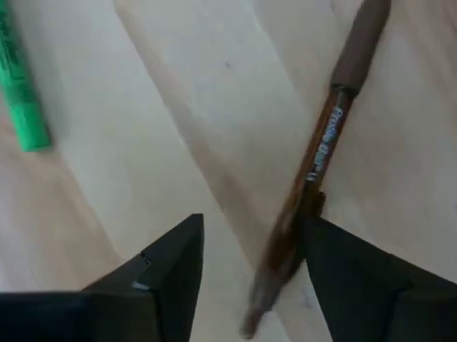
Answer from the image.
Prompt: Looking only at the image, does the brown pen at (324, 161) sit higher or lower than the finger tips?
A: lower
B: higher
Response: B

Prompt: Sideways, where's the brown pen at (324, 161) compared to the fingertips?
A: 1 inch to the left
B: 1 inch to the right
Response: B

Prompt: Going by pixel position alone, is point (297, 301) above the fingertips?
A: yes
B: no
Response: B

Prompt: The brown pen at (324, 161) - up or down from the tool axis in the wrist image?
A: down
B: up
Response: B

